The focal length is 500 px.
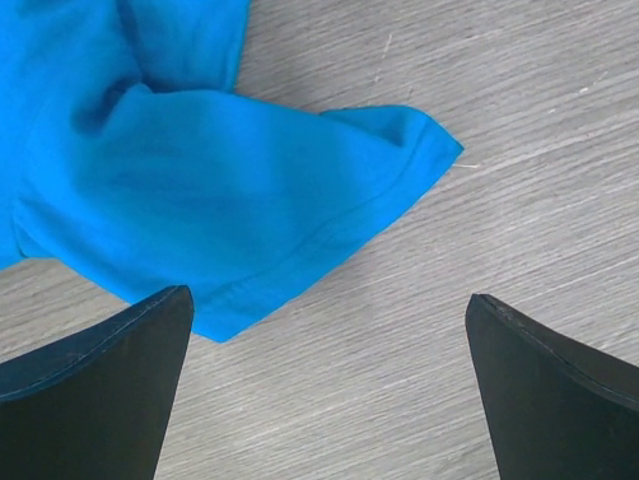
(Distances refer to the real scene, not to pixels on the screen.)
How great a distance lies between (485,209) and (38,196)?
19.0 centimetres

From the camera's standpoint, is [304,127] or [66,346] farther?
[304,127]

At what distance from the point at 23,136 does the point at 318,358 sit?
0.510ft

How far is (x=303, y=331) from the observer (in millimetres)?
230

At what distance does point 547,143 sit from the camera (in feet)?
0.707

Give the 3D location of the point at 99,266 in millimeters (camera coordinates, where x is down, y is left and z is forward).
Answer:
(11, 93, 213)

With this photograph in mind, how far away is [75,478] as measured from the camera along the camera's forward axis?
0.087 metres

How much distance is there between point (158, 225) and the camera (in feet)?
0.694

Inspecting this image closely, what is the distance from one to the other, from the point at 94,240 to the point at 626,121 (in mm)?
237

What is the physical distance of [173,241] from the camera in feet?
0.699

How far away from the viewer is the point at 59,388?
0.081 metres

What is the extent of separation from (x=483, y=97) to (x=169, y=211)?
14.1 cm

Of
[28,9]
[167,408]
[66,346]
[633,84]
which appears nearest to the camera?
[66,346]

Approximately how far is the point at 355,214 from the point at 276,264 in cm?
4.0

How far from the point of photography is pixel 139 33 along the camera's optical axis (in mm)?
194

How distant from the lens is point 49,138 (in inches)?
7.80

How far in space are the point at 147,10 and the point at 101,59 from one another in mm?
26

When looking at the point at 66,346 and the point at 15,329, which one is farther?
the point at 15,329

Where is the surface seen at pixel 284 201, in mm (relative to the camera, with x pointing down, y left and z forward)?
(-16, 15, 211)

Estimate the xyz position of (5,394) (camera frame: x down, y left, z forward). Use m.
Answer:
(0.022, 0.045, 0.072)

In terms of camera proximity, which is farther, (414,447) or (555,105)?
(414,447)

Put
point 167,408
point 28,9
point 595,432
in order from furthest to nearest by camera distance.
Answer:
1. point 28,9
2. point 167,408
3. point 595,432

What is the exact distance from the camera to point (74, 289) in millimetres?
220
